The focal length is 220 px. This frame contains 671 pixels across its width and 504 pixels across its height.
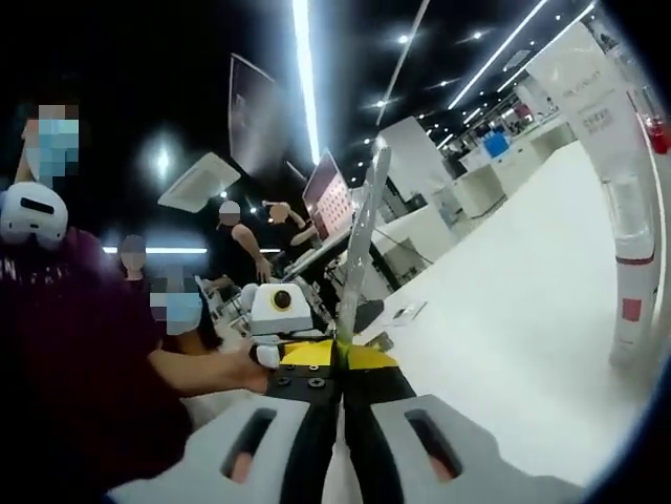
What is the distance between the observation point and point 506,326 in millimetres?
167

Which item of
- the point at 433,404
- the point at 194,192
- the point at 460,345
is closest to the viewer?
the point at 433,404

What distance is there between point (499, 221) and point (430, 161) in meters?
4.452

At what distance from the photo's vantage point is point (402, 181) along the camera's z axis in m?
4.532

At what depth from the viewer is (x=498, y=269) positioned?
26.7 cm

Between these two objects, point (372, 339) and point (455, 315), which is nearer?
point (455, 315)

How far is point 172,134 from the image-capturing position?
152.8 centimetres

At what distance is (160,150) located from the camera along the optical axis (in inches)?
61.71

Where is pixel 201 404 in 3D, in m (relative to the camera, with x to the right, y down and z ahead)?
(-0.327, 0.373, 0.349)

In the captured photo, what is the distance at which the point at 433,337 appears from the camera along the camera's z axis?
0.242 m

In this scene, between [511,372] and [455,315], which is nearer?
[511,372]

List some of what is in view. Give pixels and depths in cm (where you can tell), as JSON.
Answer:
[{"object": "table", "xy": [503, 315], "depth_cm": 18.3}, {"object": "tall tube", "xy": [634, 221]}]

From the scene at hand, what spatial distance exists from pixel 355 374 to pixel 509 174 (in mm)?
2895

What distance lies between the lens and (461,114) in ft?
12.766

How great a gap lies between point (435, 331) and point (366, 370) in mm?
207

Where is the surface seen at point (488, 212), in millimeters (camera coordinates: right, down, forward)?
(2216, -520, 2753)

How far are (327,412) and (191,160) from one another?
9.254 feet

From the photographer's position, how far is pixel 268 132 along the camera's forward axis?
67.7 centimetres
